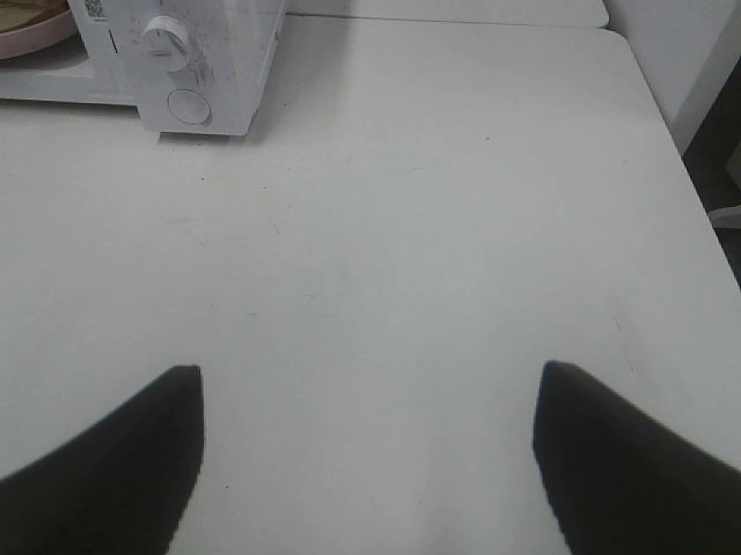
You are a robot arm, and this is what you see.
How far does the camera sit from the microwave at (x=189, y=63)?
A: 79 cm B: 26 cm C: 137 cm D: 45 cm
D

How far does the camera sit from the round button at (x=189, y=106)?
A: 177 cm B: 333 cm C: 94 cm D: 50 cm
D

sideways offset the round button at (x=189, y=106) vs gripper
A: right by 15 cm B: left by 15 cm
B

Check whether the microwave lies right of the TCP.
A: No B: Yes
A

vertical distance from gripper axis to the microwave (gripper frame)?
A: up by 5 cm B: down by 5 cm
A

